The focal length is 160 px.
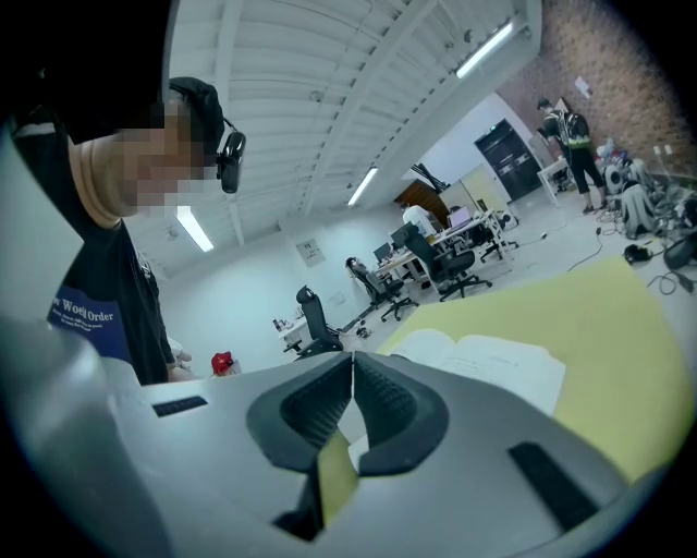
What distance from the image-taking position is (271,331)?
113.67 inches

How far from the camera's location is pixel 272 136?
156.2cm

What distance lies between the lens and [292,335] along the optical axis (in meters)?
2.37

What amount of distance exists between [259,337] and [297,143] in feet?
10.82

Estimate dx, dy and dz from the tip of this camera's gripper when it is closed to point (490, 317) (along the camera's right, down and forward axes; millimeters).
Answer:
(322, 46, 192)

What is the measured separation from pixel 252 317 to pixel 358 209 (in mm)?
3887

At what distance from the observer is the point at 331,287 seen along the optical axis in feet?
11.72

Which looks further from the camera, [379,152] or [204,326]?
[379,152]

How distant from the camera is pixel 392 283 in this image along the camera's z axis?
8.208 feet

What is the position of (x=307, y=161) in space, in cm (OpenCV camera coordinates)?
(-70.2, -183.3, 234.0)

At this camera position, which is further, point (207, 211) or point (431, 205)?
point (431, 205)

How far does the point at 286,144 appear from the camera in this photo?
1798 mm

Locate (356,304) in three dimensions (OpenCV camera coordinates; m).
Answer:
(0.138, 0.699, 3.707)

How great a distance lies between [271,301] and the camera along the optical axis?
304.4cm

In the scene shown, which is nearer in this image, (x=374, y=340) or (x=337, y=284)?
(x=374, y=340)

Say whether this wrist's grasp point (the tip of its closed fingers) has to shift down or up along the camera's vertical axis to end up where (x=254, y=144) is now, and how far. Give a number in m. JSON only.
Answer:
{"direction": "up", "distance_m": 1.625}

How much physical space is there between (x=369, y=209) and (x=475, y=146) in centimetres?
543.4

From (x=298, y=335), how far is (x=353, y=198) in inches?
120.63

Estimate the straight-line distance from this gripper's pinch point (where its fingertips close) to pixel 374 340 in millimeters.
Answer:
2349

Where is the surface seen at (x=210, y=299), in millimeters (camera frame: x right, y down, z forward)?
(-2650, 478, 2547)

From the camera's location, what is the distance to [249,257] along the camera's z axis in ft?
10.14

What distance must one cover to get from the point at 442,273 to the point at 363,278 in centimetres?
122.1

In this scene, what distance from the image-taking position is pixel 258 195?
2.41m

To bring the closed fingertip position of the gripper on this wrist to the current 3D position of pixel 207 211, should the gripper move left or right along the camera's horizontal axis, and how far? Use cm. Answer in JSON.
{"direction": "left", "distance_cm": 217.7}

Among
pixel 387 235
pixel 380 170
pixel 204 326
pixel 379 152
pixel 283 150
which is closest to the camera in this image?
pixel 283 150

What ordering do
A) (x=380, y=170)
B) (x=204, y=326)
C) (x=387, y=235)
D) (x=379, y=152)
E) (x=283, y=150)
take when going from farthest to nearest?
(x=387, y=235), (x=380, y=170), (x=379, y=152), (x=204, y=326), (x=283, y=150)

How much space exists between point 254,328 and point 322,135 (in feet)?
11.34
